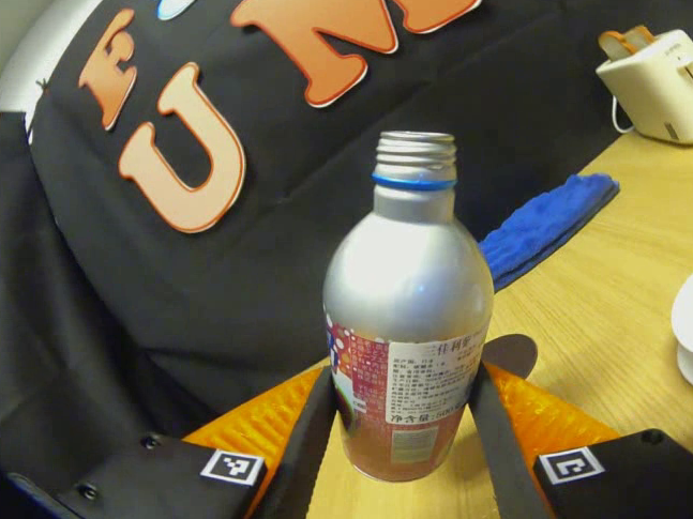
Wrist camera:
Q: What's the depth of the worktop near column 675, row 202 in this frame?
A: It's roughly 0.227 m from the lens.
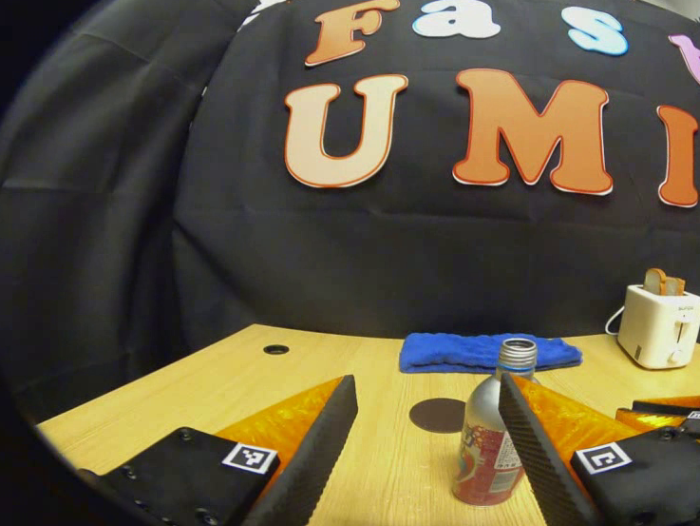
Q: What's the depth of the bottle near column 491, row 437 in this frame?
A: It's roughly 0.162 m from the lens.
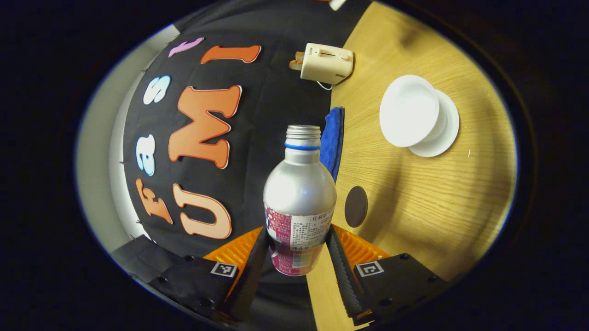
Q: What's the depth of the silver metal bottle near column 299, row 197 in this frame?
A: It's roughly 0.095 m from the lens.
